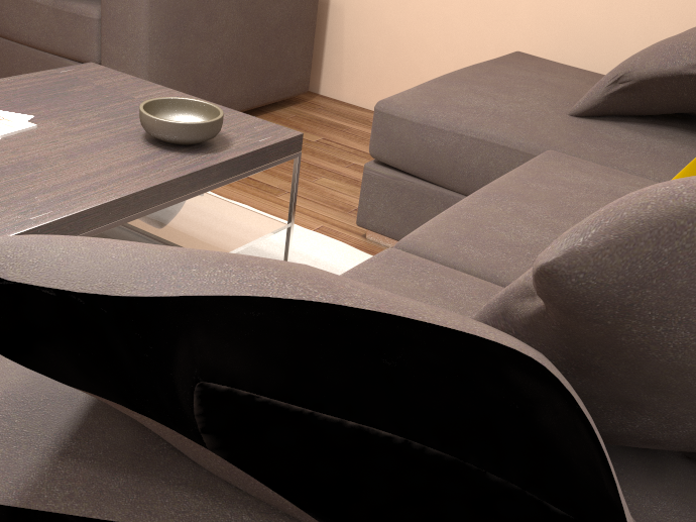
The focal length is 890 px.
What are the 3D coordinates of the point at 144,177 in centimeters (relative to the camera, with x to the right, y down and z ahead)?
(-49, -20, 216)

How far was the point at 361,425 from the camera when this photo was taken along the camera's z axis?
135cm

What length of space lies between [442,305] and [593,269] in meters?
0.88

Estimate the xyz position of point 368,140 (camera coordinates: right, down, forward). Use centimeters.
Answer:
(10, -59, 439)

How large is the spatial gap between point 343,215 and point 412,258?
158cm

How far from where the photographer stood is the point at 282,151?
2547 mm

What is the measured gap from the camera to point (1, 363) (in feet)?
3.52

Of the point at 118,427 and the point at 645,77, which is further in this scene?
the point at 645,77

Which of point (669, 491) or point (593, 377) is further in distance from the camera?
point (669, 491)

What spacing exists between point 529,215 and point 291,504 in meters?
1.49

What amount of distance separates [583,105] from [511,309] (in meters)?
2.05

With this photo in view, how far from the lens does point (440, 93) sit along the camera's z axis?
320cm

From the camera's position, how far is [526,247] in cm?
205

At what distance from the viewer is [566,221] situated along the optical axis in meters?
2.20

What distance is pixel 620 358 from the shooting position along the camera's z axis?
1038mm

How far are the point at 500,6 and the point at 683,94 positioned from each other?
5.25ft

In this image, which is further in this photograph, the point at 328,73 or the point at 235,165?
the point at 328,73

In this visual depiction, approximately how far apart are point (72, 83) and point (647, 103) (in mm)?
1852

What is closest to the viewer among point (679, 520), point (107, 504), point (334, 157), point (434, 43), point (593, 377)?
point (107, 504)

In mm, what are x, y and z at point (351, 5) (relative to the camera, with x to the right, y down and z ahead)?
(19, -1332, 4722)

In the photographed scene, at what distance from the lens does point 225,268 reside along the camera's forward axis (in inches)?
37.2

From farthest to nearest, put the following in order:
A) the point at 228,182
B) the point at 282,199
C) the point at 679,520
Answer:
1. the point at 282,199
2. the point at 228,182
3. the point at 679,520

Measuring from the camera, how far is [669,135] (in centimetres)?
297
